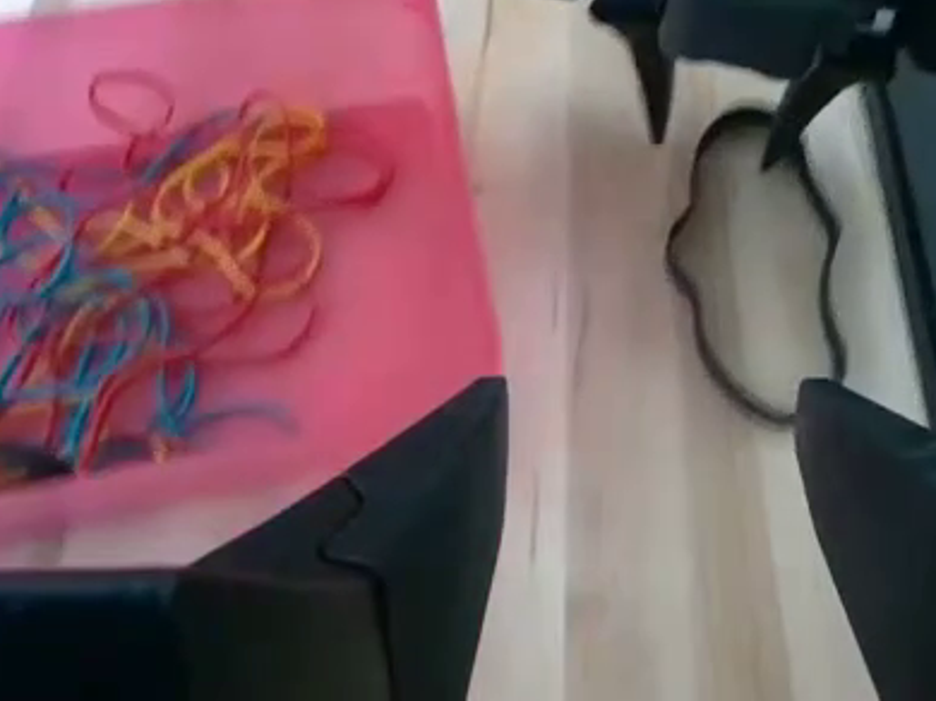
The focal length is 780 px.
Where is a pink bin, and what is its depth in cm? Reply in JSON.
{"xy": [330, 42], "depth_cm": 33.3}
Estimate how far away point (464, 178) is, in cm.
33.6
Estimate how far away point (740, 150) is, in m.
0.357
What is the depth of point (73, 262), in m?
0.314
